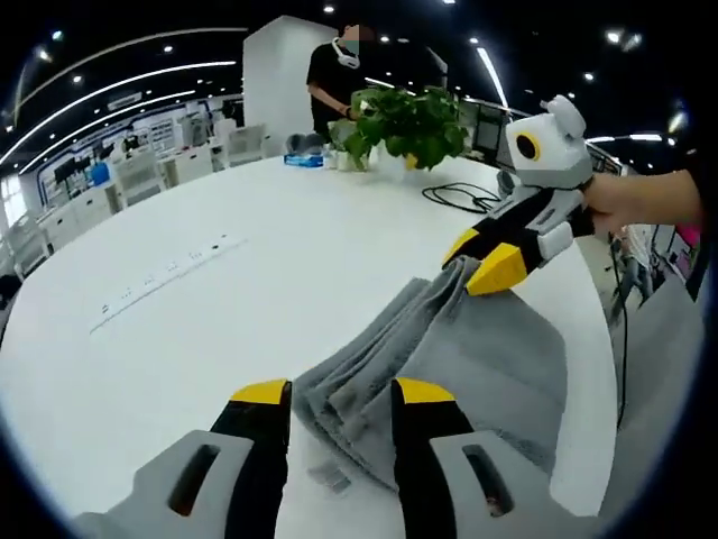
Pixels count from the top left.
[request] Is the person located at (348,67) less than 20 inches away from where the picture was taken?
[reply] nope
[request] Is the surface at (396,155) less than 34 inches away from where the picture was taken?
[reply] yep
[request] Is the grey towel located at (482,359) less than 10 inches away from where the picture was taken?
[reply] yep
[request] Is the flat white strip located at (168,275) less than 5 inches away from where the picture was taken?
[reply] nope
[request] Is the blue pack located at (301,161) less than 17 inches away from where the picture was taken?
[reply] nope
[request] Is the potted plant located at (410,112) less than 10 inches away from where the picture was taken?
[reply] nope
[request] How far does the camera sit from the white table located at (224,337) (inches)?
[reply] The white table located at (224,337) sits about 7.6 inches away.
